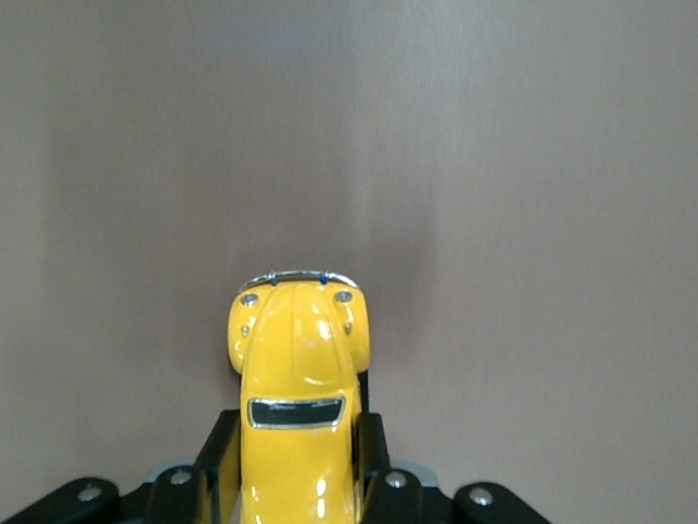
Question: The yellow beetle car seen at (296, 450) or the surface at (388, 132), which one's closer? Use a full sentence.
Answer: The surface at (388, 132) and the yellow beetle car seen at (296, 450) differ in depth, and the closer of them is the yellow beetle car seen at (296, 450).

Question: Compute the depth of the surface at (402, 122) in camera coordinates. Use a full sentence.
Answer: From the viewpoint of this photo, the surface at (402, 122) is 17 centimeters away.

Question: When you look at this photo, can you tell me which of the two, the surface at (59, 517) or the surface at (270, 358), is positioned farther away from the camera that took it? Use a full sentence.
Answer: Of the surface at (59, 517) and the surface at (270, 358), the more remote from the camera is the surface at (270, 358).

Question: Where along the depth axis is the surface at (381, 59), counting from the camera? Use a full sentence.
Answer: The camera is separated from the surface at (381, 59) by 17 centimeters.

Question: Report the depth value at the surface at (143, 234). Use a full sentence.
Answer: The scene depth at the surface at (143, 234) is 17 centimeters.

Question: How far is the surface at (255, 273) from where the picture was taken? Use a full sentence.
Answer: From the viewpoint of this photo, the surface at (255, 273) is 17 centimeters away.

